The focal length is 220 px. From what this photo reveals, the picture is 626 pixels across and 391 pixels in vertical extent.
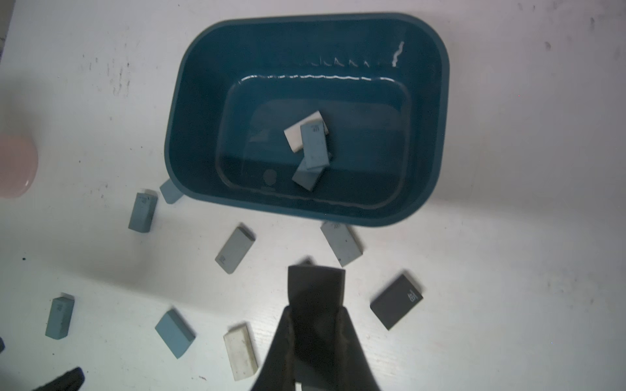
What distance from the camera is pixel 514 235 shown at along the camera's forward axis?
0.662 ft

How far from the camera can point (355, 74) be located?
0.796 feet

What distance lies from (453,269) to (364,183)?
113 millimetres

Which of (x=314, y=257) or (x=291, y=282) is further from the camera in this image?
(x=314, y=257)

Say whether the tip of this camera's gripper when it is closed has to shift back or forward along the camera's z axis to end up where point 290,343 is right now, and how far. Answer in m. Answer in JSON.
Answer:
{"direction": "back", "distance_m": 0.023}

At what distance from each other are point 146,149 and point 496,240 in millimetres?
424

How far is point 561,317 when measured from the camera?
18.8cm

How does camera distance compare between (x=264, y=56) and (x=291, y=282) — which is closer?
(x=291, y=282)

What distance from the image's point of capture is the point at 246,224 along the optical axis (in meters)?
0.257

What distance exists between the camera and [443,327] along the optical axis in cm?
20.6

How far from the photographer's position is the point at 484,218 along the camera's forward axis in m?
0.208

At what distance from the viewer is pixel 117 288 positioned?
0.942 ft

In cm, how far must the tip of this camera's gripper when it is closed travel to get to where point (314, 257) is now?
14.3

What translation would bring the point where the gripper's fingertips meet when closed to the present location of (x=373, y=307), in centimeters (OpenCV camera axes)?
(5.6, 5.1, 11.7)

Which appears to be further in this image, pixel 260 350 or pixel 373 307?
pixel 260 350

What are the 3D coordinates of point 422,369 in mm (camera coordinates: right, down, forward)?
(101, 154, 206)

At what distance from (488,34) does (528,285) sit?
232 millimetres

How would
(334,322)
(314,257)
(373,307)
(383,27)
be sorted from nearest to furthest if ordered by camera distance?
(334,322) < (383,27) < (373,307) < (314,257)

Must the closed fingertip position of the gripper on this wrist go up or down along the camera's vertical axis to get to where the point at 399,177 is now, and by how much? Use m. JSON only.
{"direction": "up", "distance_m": 0.067}

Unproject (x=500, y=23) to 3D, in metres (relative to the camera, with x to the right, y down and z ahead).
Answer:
(0.190, -0.163, 0.223)

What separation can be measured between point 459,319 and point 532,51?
0.825ft

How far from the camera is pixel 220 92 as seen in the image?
0.859ft

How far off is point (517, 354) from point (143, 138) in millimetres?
475

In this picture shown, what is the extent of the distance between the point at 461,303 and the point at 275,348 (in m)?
0.207

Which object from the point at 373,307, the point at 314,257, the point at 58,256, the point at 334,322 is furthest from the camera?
the point at 58,256

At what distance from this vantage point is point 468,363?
19.9 cm

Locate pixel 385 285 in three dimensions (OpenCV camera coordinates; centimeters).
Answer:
(7.1, 8.6, 22.0)
